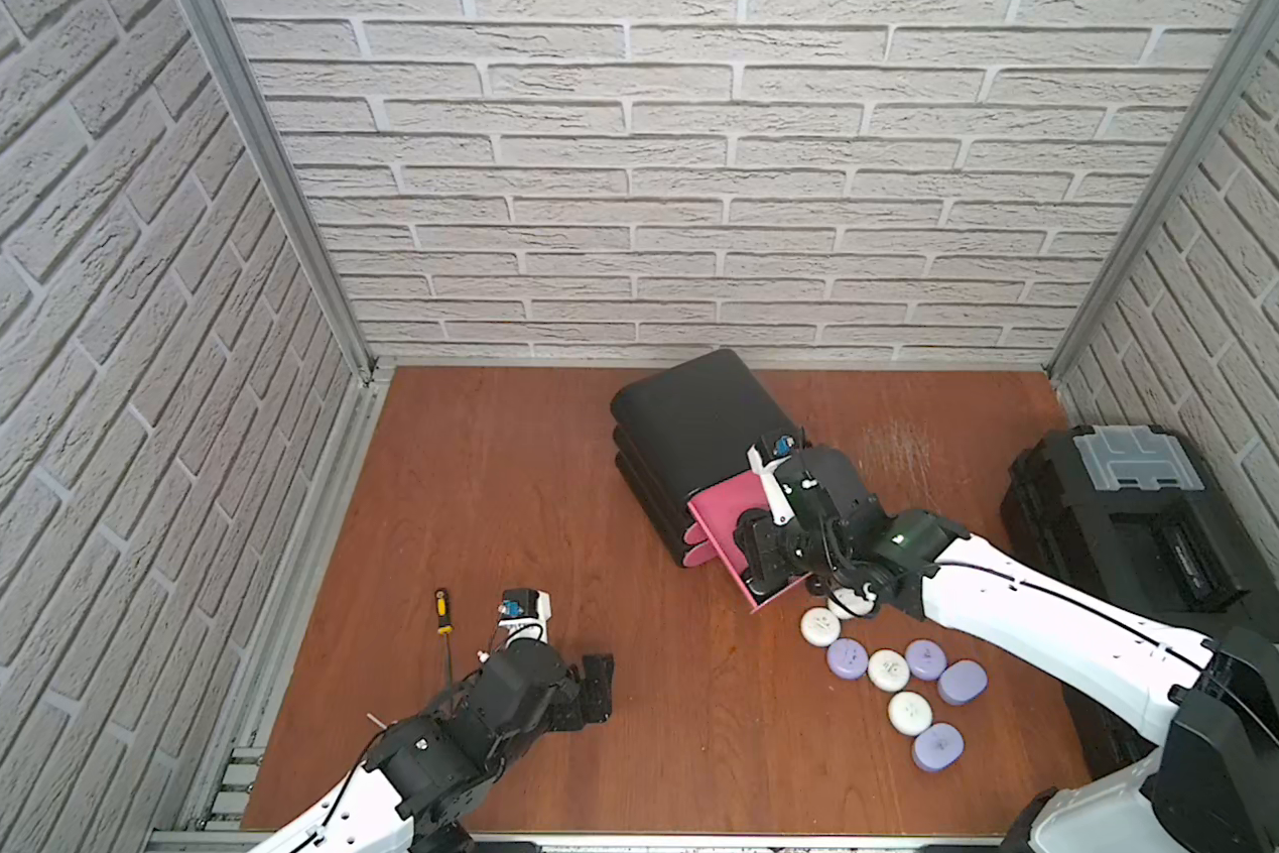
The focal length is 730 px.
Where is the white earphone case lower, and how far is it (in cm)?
(909, 713), 85.3 cm
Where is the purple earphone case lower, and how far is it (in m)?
(937, 745), 0.826 m
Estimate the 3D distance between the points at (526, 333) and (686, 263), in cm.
30.0
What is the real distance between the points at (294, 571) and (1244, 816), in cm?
106.9
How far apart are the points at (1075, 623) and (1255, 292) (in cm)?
61.5
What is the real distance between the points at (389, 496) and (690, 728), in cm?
54.9
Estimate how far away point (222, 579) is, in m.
0.888
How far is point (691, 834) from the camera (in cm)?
79.2
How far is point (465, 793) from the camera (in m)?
0.582
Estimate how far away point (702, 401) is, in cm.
96.5
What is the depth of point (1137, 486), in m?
0.865
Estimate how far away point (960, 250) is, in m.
1.101
